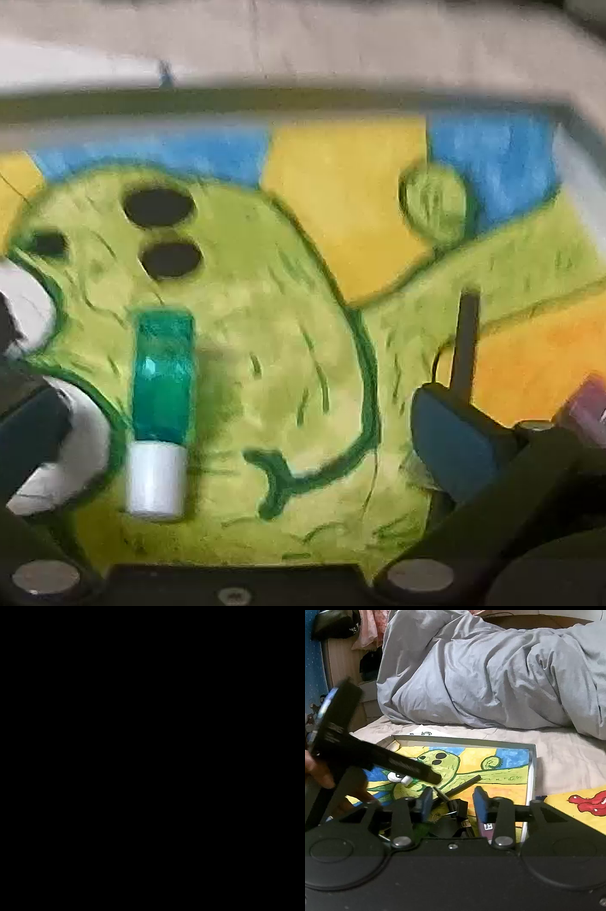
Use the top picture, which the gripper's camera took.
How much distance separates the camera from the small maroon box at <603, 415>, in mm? Roughly 182 mm from the viewpoint.
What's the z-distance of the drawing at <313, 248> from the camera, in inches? About 8.7 in from the camera.
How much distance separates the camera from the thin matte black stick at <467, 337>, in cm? The camera is 21.0 cm from the thin matte black stick at <467, 337>.
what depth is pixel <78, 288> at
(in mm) About 191 mm.
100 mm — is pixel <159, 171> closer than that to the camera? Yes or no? no
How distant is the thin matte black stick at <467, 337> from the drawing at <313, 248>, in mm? ~61 mm
